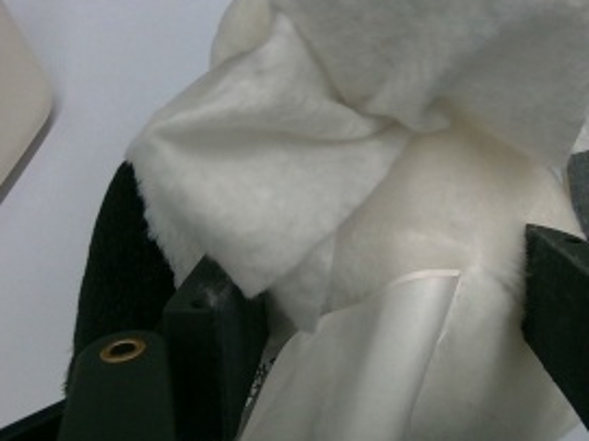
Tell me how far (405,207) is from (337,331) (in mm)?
34

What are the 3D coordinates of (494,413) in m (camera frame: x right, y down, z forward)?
(0.039, 0.038, 0.087)

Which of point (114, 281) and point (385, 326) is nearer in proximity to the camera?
point (385, 326)

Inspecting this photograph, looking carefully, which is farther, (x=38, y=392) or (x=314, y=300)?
(x=38, y=392)

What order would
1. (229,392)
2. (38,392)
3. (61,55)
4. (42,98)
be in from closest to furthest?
(229,392) → (38,392) → (42,98) → (61,55)

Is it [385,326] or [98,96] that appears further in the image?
[98,96]

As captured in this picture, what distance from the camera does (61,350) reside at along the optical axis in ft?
0.73

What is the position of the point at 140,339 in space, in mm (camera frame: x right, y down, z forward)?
(-21, 17, 70)

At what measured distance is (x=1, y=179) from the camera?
10.37 inches

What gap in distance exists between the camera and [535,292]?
85 millimetres

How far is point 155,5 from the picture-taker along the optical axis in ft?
1.16

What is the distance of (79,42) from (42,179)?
4.46 inches

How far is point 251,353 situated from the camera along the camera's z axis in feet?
0.28

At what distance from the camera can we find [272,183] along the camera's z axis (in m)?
0.09

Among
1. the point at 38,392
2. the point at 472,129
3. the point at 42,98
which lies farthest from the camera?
the point at 42,98

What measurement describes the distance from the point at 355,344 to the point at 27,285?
21.0cm

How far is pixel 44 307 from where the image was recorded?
0.766 ft

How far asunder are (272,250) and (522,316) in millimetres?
51

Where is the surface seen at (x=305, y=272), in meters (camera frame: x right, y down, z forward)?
(0.002, 0.010, 0.087)

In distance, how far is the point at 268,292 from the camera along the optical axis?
92mm

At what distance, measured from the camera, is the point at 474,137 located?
0.323 ft

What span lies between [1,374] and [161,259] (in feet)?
0.52

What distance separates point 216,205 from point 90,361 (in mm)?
31
